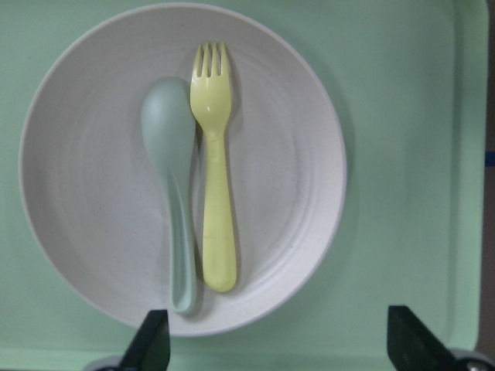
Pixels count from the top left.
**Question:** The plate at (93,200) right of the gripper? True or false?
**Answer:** False.

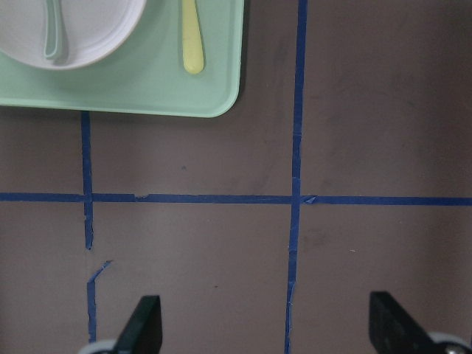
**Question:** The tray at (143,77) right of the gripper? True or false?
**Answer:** False.

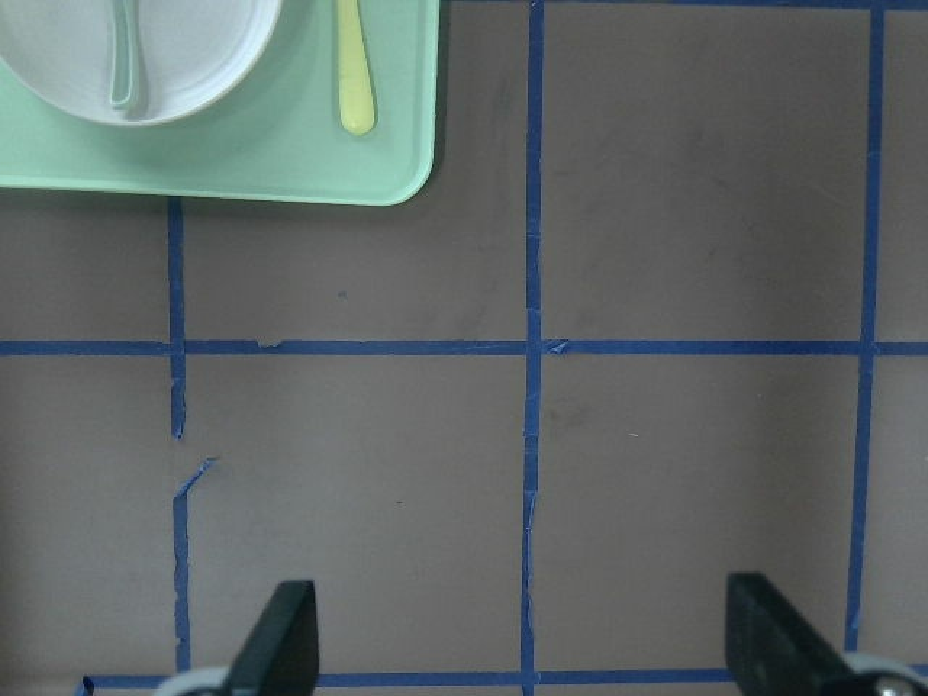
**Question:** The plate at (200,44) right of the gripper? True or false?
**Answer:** False.

